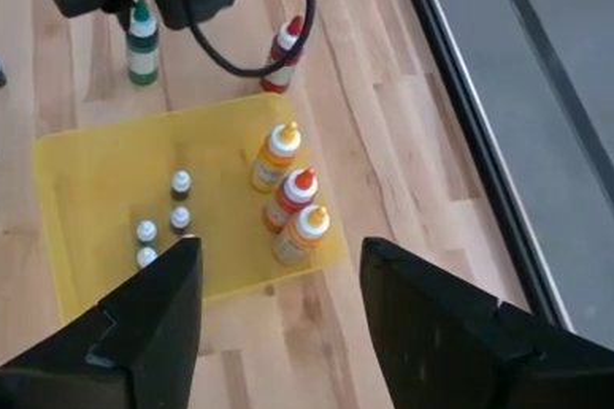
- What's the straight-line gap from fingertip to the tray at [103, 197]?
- roughly 17.5 in
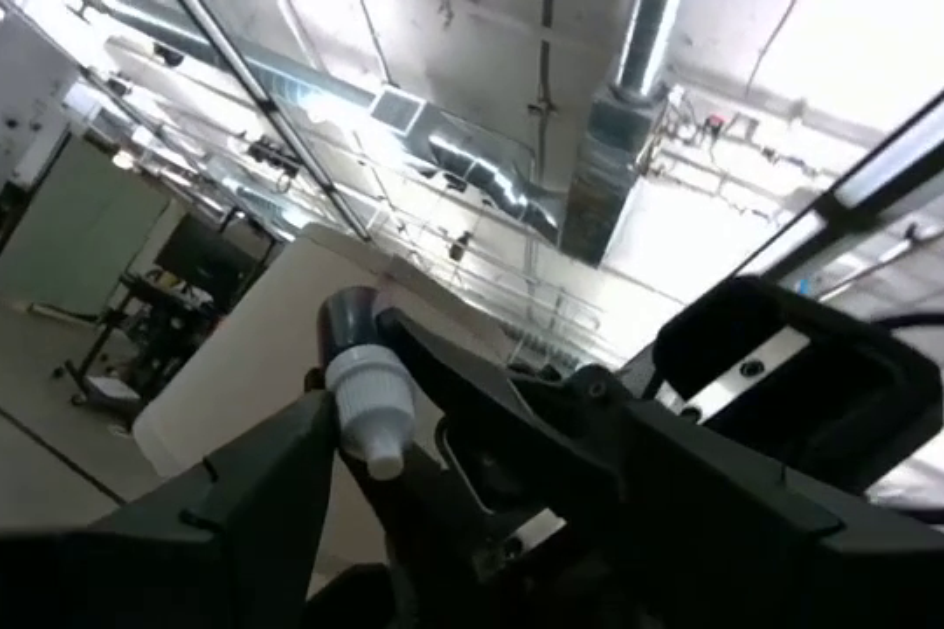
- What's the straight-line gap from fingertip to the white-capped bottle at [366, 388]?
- roughly 0.9 in
